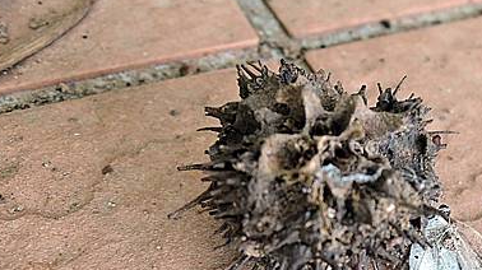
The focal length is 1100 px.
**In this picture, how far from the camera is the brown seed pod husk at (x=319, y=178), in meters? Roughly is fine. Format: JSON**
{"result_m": 0.13}

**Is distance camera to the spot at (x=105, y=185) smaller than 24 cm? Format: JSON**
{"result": true}

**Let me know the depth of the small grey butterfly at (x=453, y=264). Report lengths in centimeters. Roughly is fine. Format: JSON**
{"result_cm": 15}

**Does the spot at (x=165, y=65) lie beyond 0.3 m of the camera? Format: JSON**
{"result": false}

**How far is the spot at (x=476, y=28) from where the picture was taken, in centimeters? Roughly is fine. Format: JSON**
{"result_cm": 19}

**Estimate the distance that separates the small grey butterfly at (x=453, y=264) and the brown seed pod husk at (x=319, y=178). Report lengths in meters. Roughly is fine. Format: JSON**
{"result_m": 0.03}

